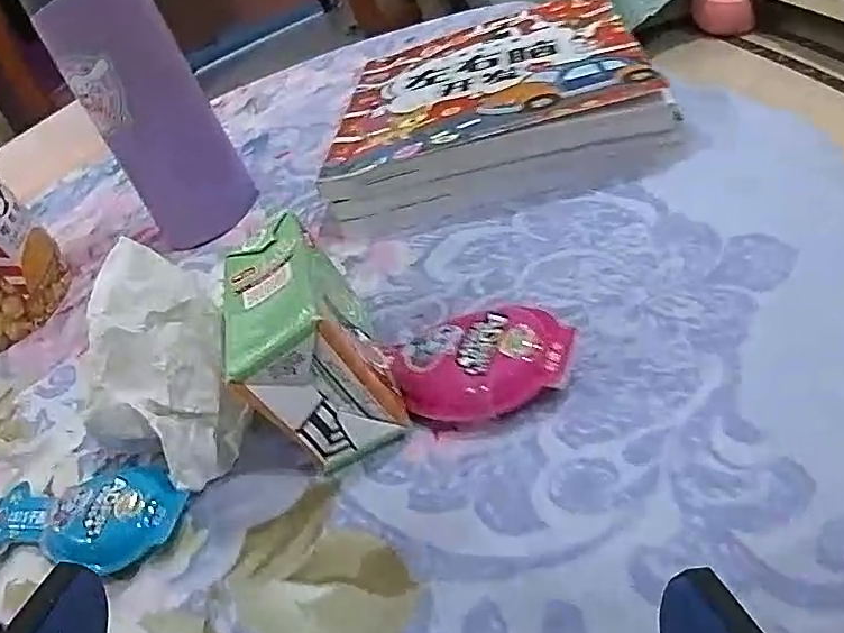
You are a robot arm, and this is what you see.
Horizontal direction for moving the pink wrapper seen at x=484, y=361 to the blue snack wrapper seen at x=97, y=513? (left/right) left
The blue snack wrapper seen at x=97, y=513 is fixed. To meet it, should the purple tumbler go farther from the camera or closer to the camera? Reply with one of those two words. closer
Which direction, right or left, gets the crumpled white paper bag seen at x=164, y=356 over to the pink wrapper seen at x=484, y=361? right
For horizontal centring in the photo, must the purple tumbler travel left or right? right
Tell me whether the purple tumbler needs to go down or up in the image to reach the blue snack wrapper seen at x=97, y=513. down
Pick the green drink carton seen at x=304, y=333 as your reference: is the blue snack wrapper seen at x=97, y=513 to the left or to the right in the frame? left
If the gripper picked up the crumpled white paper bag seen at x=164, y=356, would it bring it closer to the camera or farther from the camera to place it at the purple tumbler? farther
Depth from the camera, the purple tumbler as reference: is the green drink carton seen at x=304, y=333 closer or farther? closer
